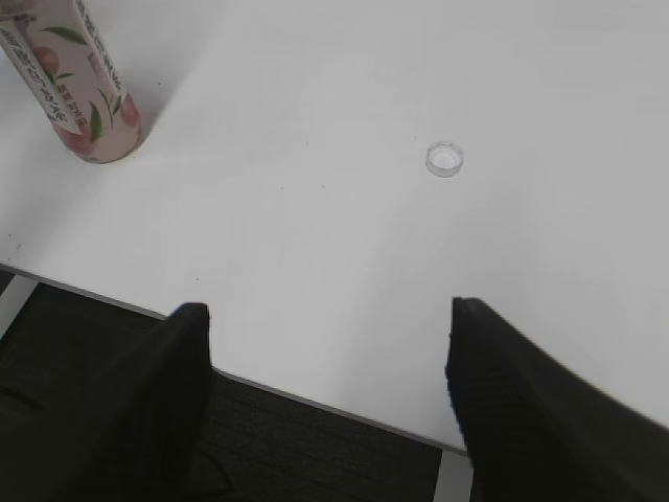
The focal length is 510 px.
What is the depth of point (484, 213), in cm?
40.6
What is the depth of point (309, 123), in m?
0.45
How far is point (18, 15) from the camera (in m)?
0.31
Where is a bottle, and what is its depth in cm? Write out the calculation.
Position in the image: (83, 99)
Endpoints: (32, 93), (108, 55)
Size in pixels = sqrt((108 - 32)**2 + (93 - 55)**2) = 85 px
Real size ~ 5.8 cm
Distance from the camera = focal length * real size / size in pixels = 510 * 5.8 / 85 = 34.8 cm
